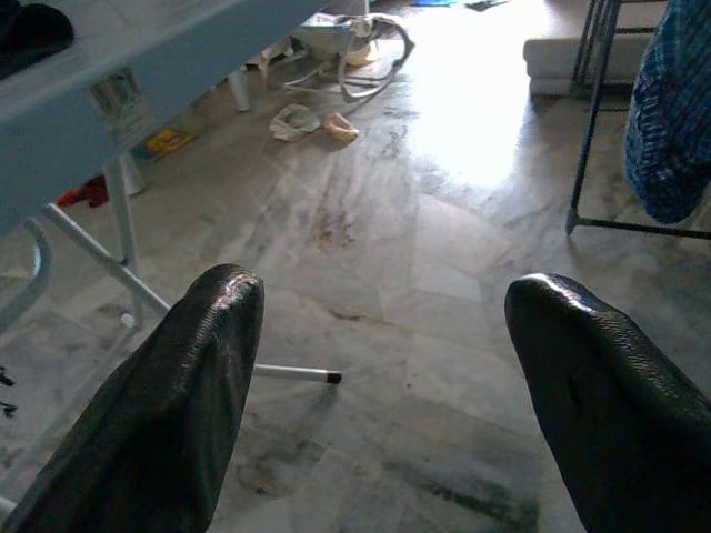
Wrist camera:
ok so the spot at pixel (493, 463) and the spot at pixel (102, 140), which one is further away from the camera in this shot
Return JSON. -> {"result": "spot at pixel (493, 463)"}
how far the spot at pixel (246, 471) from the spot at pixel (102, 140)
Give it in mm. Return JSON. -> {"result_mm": 622}
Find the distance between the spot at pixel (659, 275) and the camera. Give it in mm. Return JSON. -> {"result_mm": 874}
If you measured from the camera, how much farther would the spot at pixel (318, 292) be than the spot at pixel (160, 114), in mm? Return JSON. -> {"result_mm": 677}
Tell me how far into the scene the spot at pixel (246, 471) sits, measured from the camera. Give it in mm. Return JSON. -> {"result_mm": 711}
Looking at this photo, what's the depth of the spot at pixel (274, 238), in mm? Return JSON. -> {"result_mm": 1081}
